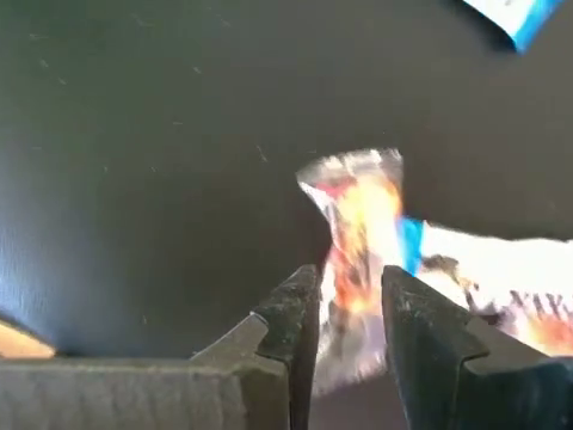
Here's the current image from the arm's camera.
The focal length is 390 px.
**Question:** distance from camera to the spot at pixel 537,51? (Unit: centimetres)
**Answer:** 12.8 cm

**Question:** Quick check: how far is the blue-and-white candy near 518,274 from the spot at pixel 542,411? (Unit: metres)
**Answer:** 0.110 m

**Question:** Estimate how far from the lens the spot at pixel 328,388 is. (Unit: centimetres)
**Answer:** 15.0 cm

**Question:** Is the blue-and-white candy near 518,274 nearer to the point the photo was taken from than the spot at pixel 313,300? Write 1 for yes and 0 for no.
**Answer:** 0

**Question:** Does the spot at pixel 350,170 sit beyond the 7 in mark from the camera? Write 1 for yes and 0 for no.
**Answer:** 0

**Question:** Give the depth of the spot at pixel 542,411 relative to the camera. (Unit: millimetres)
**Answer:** 40 mm

